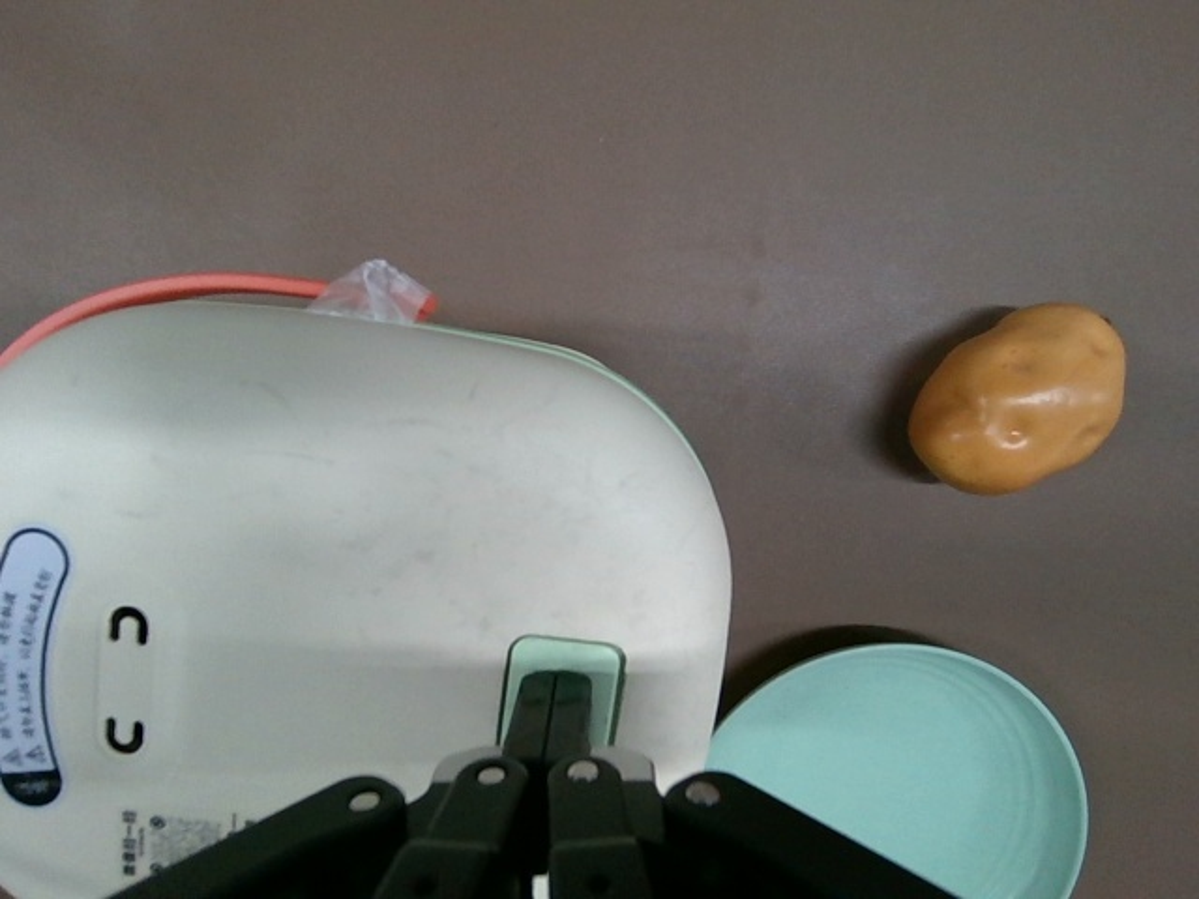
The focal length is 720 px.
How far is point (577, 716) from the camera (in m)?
0.134
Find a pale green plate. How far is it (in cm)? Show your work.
Location: (905, 744)
Opposite edges: (775, 678), (1085, 837)
Size in the image = sqrt((1085 - 775)^2 + (837 - 678)^2) = 348 px
Actual size ≈ 17.0 cm
Depth = focal length * actual size / size in the image = 720 * 17.0 / 348 = 35.2 cm
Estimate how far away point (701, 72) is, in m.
0.315
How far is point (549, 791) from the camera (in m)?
0.107
